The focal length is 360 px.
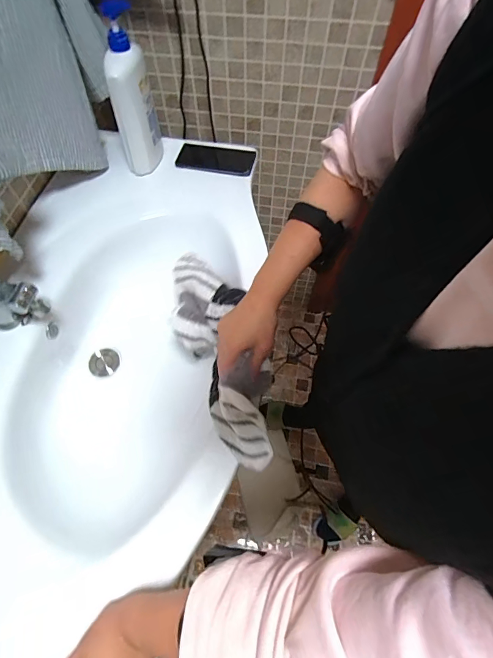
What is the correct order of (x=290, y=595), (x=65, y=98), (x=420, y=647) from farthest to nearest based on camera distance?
1. (x=65, y=98)
2. (x=290, y=595)
3. (x=420, y=647)

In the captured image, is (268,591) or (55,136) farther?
(55,136)

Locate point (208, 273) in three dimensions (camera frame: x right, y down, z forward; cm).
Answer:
(-6.1, -9.1, 57.0)

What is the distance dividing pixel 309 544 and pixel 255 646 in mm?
1151

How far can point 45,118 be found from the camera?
60.6 cm

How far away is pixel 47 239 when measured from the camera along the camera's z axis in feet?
2.251

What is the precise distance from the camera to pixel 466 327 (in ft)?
0.672

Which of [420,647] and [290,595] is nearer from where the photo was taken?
[420,647]

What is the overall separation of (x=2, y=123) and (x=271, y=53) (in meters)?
0.554

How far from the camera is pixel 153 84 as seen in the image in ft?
2.790

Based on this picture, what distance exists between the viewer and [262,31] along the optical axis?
718 millimetres

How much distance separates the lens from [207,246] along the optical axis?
79.9 centimetres

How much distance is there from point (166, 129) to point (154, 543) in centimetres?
97.1

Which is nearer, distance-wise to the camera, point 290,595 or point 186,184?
point 290,595

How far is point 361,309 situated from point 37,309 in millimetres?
509

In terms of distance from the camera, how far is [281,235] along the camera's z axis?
470mm

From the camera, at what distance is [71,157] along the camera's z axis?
2.241 ft

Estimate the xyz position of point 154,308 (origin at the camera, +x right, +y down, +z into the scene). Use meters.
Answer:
(-0.203, -0.048, 0.790)

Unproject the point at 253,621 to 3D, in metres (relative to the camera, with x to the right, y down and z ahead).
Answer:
(0.004, 0.203, 0.268)

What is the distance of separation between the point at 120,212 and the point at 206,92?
0.388m

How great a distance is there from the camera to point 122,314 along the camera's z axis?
761mm

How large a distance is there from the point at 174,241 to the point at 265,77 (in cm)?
42.9

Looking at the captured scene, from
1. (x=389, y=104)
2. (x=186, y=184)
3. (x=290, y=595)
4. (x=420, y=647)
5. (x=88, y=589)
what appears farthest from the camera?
(x=186, y=184)
